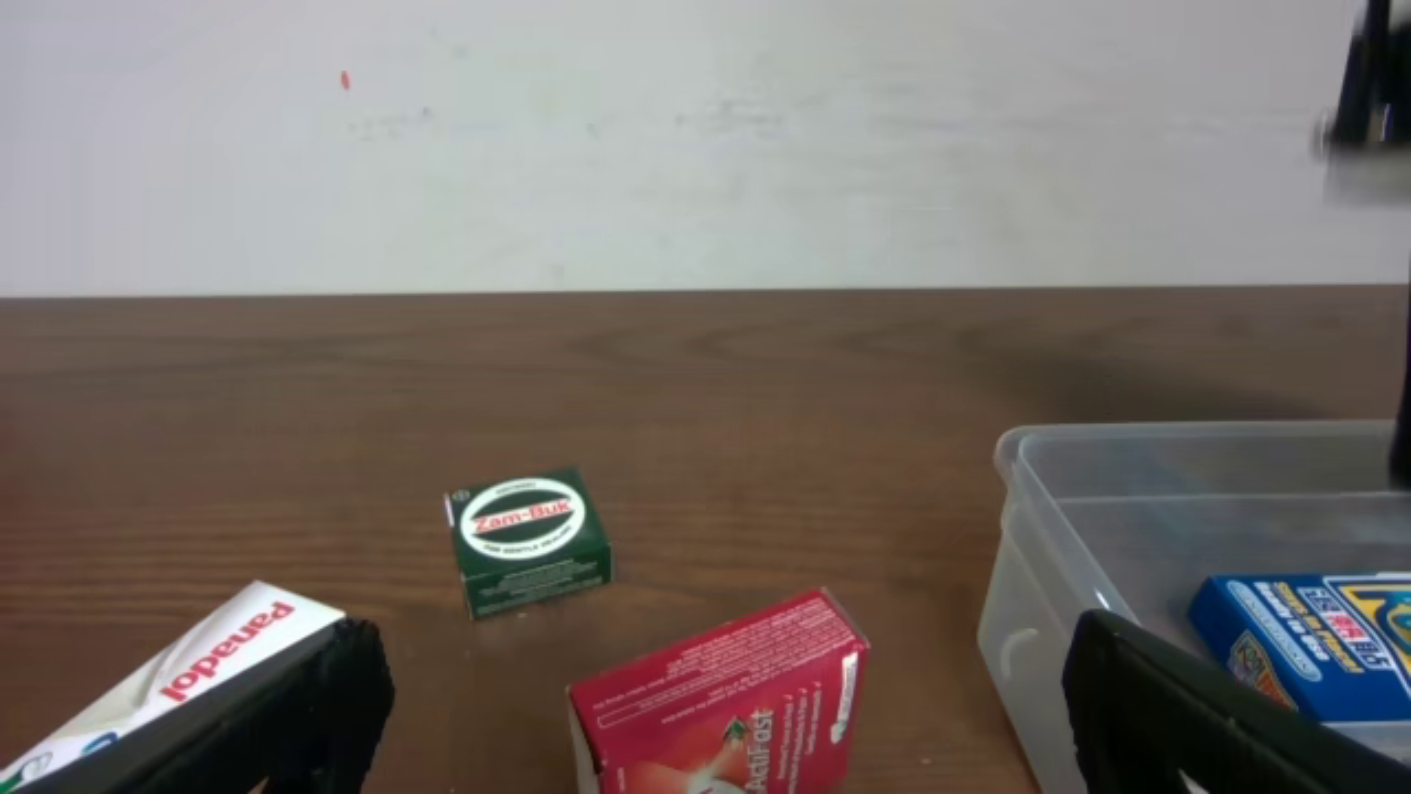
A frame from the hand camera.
Prompt: Is the green box at [532, 543] thinner than 10 cm in width? (Y/N)
Response: Y

Prompt: How does the red box at [722, 717] compare with the container at [1149, 506] in distance from the camera? Answer closer or farther.
Response: closer

Prompt: In comparison to the red box at [722, 717], how is the green box at [532, 543] placed relative to the camera: farther or closer?
Response: farther

Prompt: The red box at [722, 717] is where the container at [1149, 506] has to end up. Which way does it move, left or right?
Response: left

Prompt: With the blue box at [1306, 631] as the goal, is the required motion of the green box at [532, 543] to the left or to the right in the image?
Response: right

Prompt: To place the green box at [532, 543] at the red box at [722, 717], would a person move it down or up in the picture?
Response: down

Prompt: If you start at the red box at [722, 717] and move toward the container at [1149, 506] in the picture, do you go down or up?
Response: up

